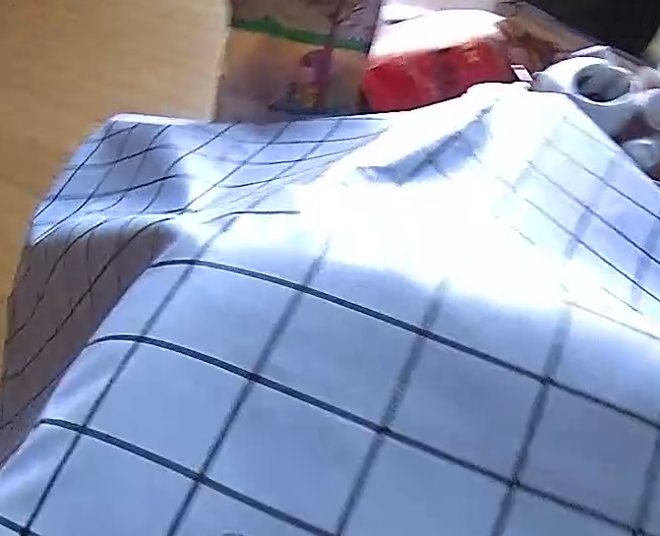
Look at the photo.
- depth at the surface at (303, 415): 8 in
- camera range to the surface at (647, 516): 8 in
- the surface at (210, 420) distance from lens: 8 in
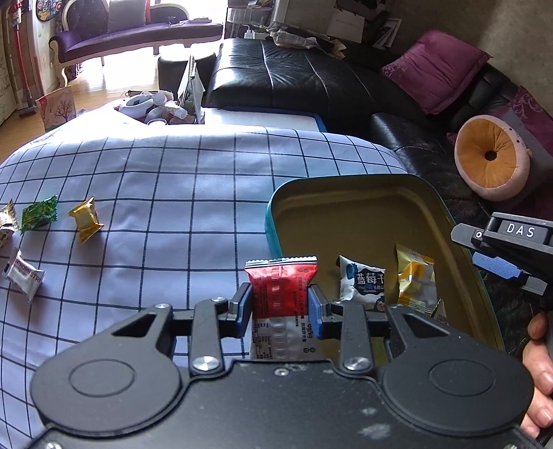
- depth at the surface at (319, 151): 12 in
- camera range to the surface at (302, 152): 12 in
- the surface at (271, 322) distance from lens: 5 in
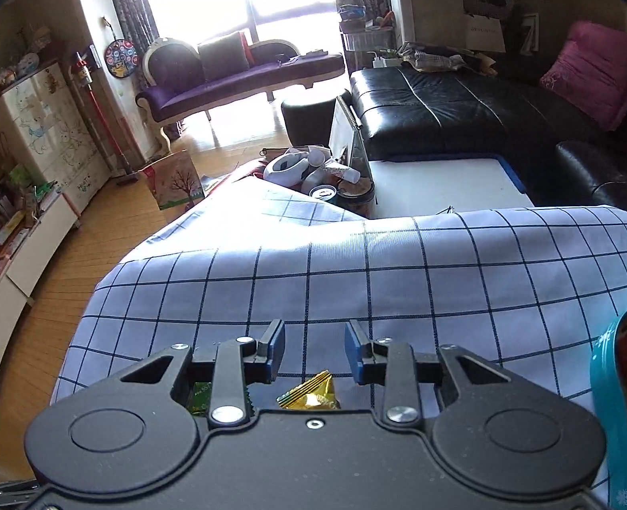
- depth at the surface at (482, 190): 28 in
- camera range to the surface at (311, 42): 82 in
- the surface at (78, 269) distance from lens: 53 in
